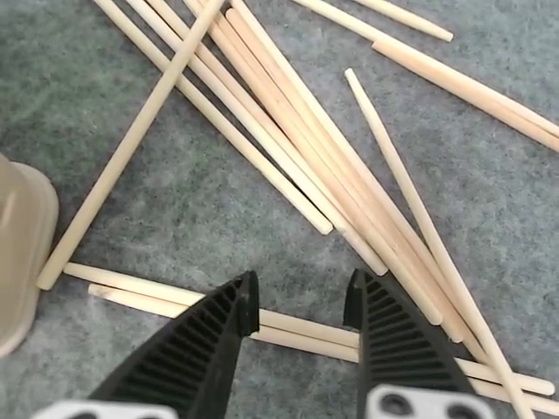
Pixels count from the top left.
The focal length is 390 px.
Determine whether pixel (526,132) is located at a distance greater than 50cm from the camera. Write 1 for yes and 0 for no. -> 0
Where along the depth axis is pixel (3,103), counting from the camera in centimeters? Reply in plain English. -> I'd say 16.1cm.
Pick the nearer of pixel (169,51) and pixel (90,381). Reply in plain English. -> Pixel (90,381) is closer to the camera.
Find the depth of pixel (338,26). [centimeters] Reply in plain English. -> The depth is 19.7cm.
